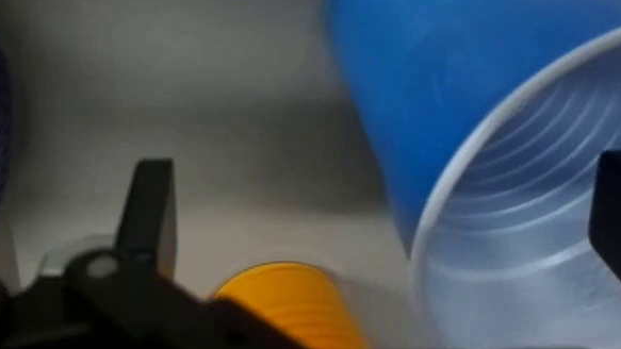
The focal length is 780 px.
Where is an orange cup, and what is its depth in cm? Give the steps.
Pixel: (286, 292)
Endpoints: (245, 271), (366, 338)
Apparent size = √((366 - 245)² + (338 - 271)²) = 138 px
True size ≈ 5.1 cm
Distance from the camera = focal length · true size / apparent size = 780 · 5.1 / 138 = 28.8 cm
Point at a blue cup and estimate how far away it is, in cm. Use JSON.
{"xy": [522, 63], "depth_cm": 13.2}
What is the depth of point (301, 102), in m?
0.268
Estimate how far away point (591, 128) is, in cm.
19.8
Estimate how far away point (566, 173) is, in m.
0.202
